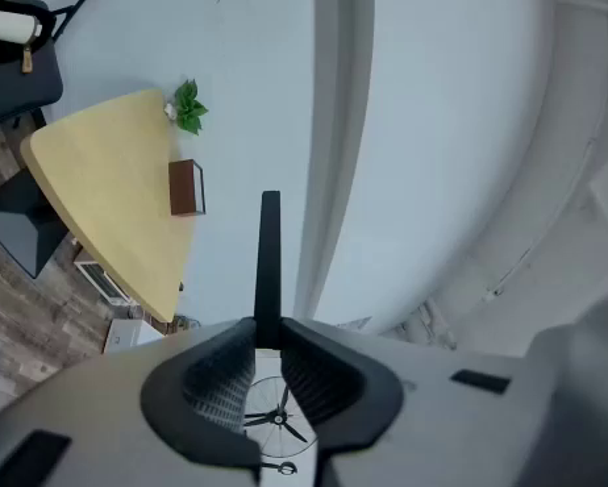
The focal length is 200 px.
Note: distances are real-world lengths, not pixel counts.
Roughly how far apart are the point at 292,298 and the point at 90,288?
1.635 metres

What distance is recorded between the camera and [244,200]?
3.326ft

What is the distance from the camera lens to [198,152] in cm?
75.6

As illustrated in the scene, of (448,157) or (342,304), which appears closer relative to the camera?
(448,157)

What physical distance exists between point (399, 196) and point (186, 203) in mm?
1063

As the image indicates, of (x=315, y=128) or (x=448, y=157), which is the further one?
(x=448, y=157)

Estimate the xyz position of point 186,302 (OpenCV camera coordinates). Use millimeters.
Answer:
(-1034, 554, 1570)

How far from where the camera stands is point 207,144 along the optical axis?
0.745 m

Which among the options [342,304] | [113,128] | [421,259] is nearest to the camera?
[113,128]

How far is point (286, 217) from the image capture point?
117.6 cm

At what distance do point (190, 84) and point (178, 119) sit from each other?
0.148 metres

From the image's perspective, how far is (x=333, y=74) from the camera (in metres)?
0.681

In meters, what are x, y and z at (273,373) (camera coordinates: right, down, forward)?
(-0.368, 1.807, 2.517)

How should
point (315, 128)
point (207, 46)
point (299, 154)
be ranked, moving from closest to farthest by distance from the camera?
point (207, 46) < point (315, 128) < point (299, 154)

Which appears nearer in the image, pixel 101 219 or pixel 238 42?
pixel 101 219

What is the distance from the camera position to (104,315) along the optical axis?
0.896 meters

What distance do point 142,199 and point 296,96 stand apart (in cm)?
72.2

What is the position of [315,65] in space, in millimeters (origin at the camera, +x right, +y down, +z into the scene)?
(76, -723, 637)

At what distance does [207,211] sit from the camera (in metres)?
0.992

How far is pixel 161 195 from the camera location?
1.813 ft

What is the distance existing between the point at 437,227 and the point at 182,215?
5.443ft

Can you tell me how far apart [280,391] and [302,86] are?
2397 mm

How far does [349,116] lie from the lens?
79.8 cm
